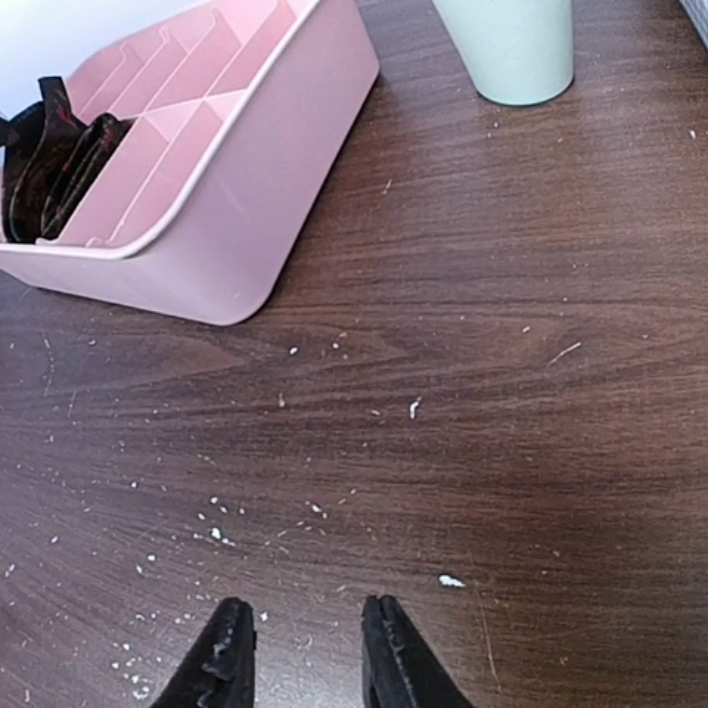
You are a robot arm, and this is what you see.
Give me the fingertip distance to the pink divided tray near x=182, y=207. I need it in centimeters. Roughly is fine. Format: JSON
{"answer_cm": 15}

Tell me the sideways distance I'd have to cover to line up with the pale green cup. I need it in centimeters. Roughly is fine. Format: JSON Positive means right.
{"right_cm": 10}

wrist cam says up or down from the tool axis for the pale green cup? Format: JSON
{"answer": "up"}

